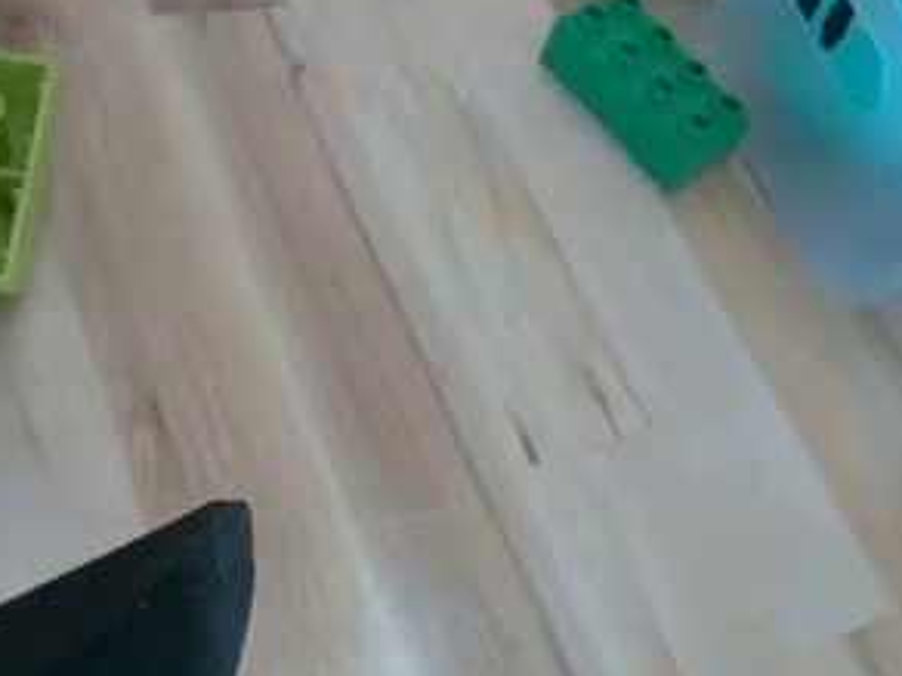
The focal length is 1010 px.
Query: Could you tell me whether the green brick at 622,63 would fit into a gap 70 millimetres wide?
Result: yes
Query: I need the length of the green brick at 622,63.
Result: Around 65 millimetres, longest side.
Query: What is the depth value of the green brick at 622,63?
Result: Somewhere near 311 millimetres.
